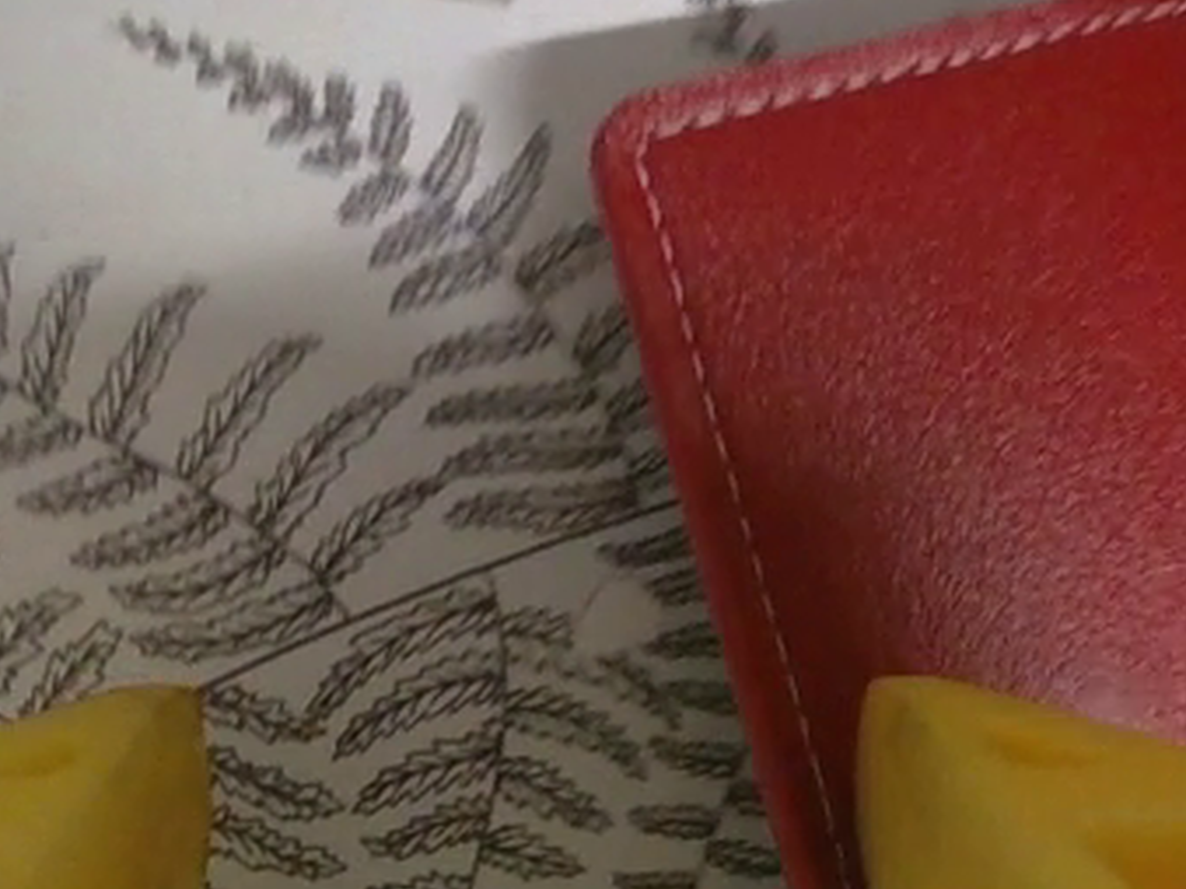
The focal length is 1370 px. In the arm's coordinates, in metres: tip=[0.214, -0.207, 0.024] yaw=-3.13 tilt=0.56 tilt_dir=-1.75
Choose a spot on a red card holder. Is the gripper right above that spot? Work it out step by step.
Red card holder: at (1033, 379)
Where the gripper would land: (516, 695)
Error right in the picture: about 0.039 m
Error up in the picture: about 0.024 m
Picture right, in the arm's axes = (cos(yaw), sin(yaw)) = (cos(-3.13), sin(-3.13)) = (-1.000, -0.012)
Picture up, in the arm's axes = (-sin(yaw), cos(yaw)) = (0.012, -1.000)
Move = error right * picture right + error up * picture up = 0.039 * (-1.000, -0.012) + 0.024 * (0.012, -1.000) = (-0.039, -0.024) m
Goal = tip + move = (0.214, -0.207) + (-0.039, -0.024) = (0.175, -0.231) m
Distance to move = sqrt((-0.039)^2 + (-0.024)^2) = 0.046 m
Lined up (within 0.02 m)? 0.046 >= 0.02, so no
